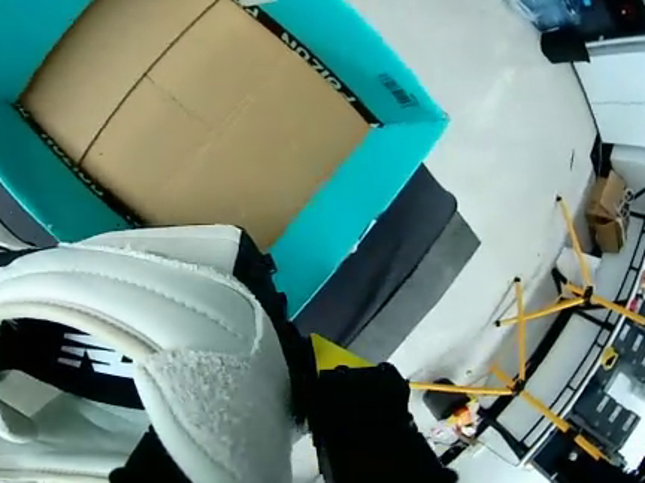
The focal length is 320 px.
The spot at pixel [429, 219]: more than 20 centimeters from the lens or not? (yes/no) yes
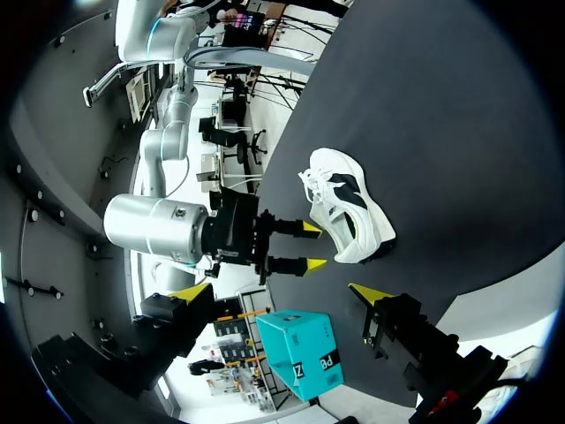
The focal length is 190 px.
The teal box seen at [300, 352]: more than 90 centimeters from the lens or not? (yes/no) no
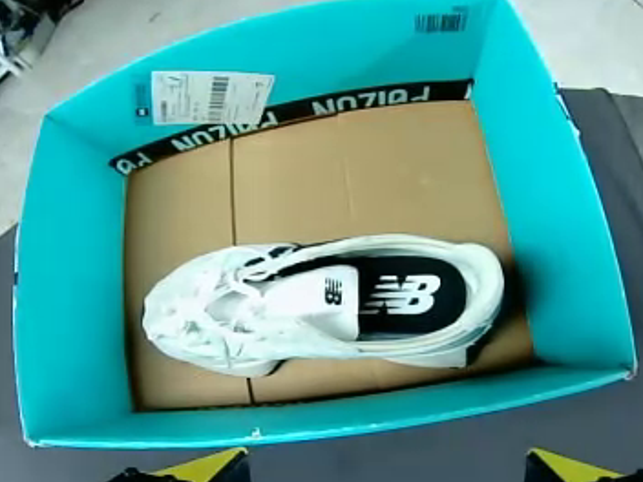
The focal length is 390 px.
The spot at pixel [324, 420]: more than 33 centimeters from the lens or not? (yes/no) no
